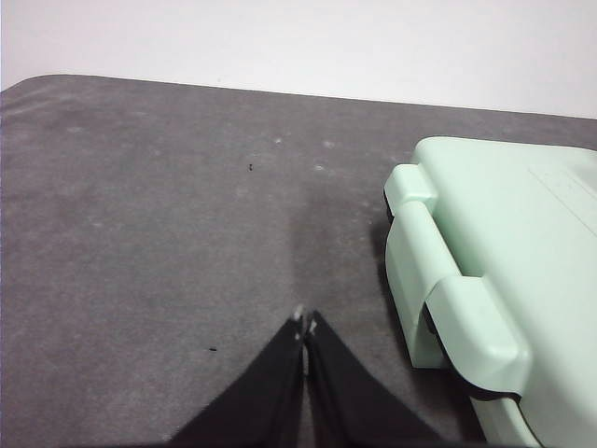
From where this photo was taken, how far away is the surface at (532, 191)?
approx. 10.6 inches
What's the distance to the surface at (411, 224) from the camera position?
approx. 10.2 inches
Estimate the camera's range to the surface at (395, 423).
approx. 2.7 inches
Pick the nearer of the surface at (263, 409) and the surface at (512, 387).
the surface at (263, 409)
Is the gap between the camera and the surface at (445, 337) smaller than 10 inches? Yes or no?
yes
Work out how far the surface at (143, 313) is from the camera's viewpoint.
approx. 10.5 inches
